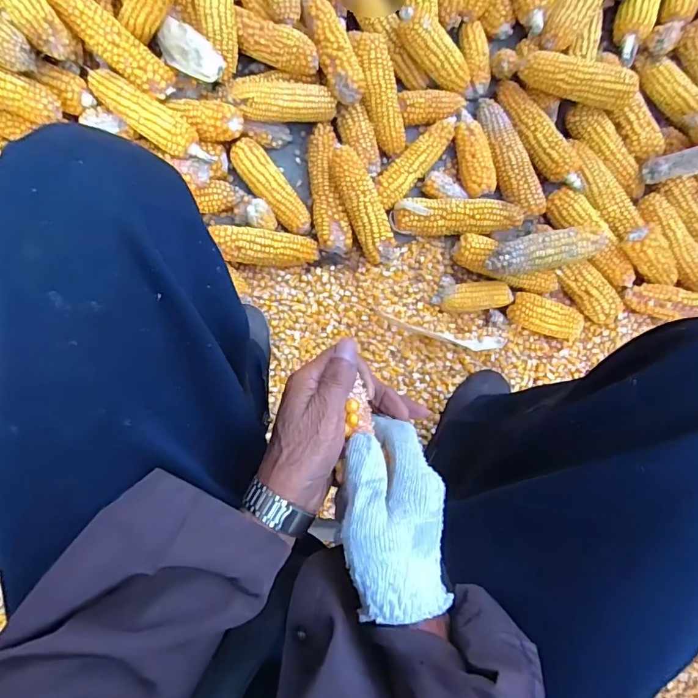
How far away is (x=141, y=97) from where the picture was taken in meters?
0.602

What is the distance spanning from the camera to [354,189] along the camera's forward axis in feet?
2.085

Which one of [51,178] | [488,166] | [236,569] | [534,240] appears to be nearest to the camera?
[51,178]

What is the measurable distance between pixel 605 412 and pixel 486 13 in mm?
664

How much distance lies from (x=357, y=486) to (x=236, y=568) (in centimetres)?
8.1

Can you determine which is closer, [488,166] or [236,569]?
[236,569]

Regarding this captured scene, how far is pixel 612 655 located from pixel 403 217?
53.6cm

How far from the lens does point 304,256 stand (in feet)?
2.168

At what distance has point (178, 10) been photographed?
0.641 meters

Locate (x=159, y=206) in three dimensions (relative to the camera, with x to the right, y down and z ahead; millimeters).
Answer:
(-100, -75, 255)

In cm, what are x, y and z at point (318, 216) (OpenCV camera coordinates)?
(-4.2, -18.2, 66.4)

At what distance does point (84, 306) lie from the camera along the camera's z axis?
239 mm

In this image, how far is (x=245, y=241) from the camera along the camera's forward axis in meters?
0.621

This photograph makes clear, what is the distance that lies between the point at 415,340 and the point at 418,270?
103 mm

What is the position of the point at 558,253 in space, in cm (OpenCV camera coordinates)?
(27.2, -12.4, 62.8)

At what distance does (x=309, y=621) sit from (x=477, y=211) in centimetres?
55.2

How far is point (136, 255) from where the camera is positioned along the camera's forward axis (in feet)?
0.805

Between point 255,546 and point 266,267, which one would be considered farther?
point 266,267

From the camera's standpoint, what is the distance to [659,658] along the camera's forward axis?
27.8cm

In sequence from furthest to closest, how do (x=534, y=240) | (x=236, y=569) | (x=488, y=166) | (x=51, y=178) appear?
(x=488, y=166) → (x=534, y=240) → (x=236, y=569) → (x=51, y=178)

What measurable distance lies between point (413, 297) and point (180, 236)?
18.27 inches

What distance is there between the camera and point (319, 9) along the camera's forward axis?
634 mm

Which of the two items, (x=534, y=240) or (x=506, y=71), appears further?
(x=506, y=71)
